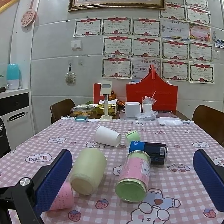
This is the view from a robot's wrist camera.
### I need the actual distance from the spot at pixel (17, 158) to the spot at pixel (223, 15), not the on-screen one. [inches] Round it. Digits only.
79

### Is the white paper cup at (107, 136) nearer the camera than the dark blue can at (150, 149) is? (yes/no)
no

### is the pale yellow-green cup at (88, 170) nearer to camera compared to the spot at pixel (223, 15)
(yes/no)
yes

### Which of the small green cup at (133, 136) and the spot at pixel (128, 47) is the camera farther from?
spot at pixel (128, 47)

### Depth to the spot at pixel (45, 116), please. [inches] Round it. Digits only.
62

